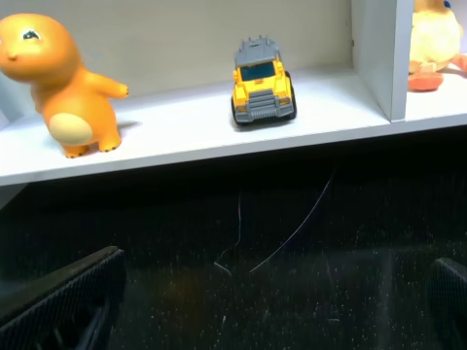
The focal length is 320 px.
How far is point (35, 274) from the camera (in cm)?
33.4
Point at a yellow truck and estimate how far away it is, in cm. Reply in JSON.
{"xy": [263, 83], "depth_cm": 30.6}
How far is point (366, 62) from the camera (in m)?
0.349
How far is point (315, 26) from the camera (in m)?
0.412
